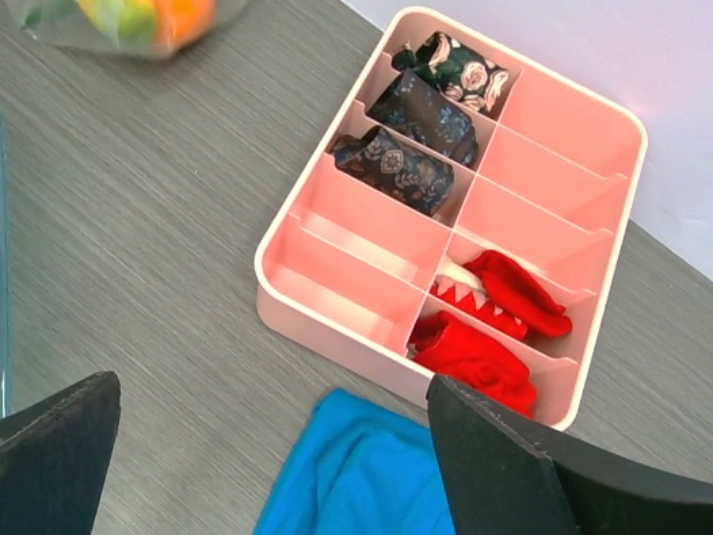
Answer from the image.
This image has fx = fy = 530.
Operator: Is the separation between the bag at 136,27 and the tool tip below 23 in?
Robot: Yes
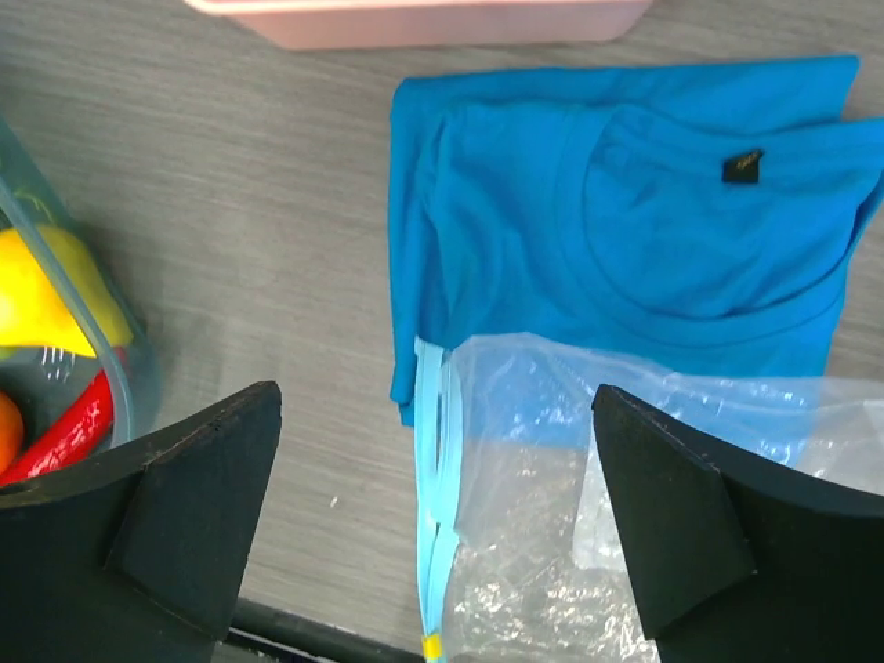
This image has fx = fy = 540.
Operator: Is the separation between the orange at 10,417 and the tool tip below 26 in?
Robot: Yes
